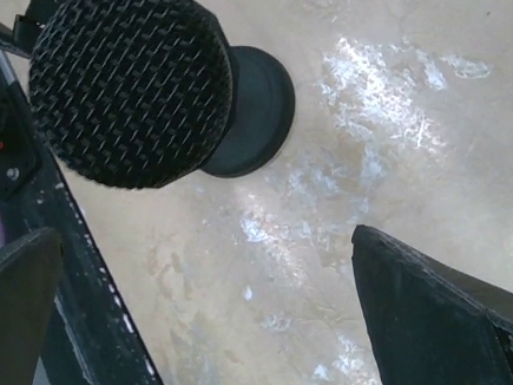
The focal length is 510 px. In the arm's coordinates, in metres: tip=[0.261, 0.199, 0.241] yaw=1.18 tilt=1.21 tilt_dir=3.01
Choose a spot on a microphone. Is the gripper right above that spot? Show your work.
Microphone: at (162, 103)
Spot straight below the gripper: (400, 308)
Offset right in the picture ≈ 0.023 m, after correcting for the viewing angle (in raw pixels, the point is left of the landing spot)
Offset up in the picture ≈ 0.025 m
Picture right, in the arm's axes = (cos(yaw), sin(yaw)) = (cos(1.18), sin(1.18)) = (0.381, 0.925)
Picture up, in the arm's axes = (-sin(yaw), cos(yaw)) = (-0.925, 0.381)
Move = offset right * picture right + offset up * picture up = 0.023 * (0.381, 0.925) + 0.025 * (-0.925, 0.381) = (-0.014, 0.031) m
New position = tip + move = (0.261, 0.199) + (-0.014, 0.031) = (0.247, 0.230) m
Length of the move = sqrt((-0.014)^2 + 0.031^2) = 0.034 m
Lined up (within 0.02 m)? 0.034 >= 0.02, so no
